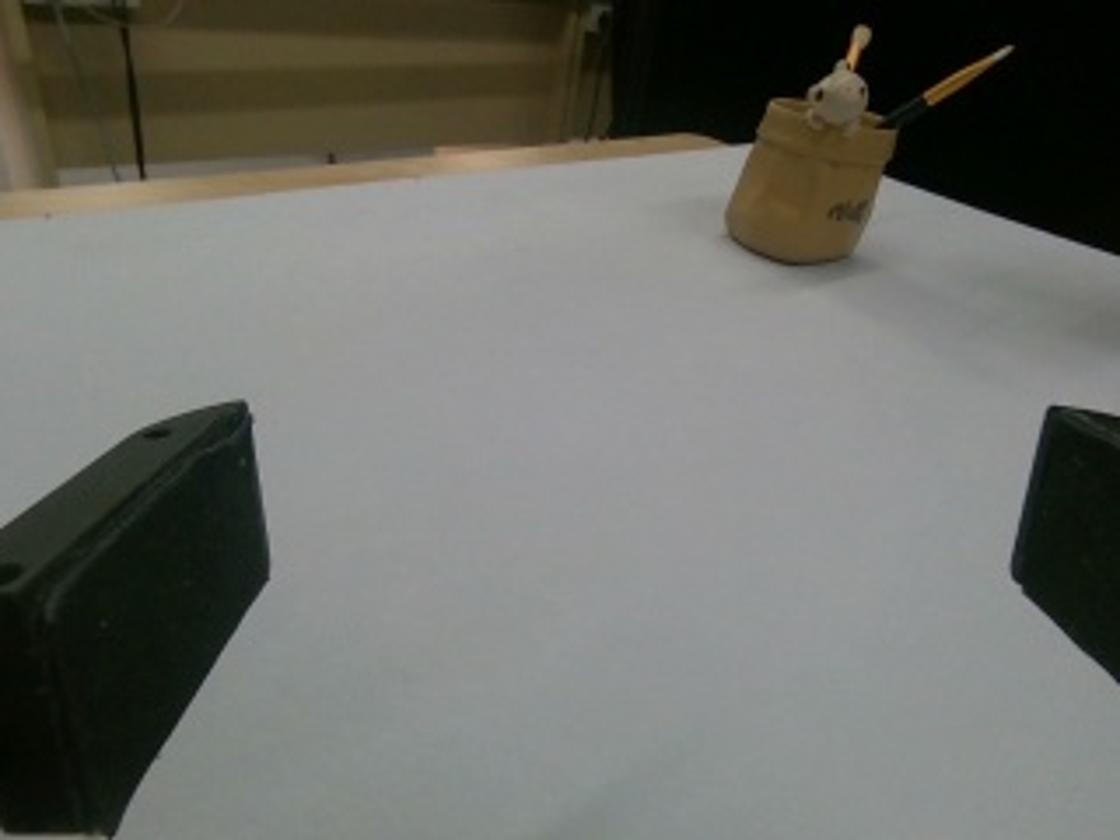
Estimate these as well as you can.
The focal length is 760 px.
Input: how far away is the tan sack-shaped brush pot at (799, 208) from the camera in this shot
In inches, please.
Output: 16.5
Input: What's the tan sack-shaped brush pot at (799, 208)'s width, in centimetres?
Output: 7.5
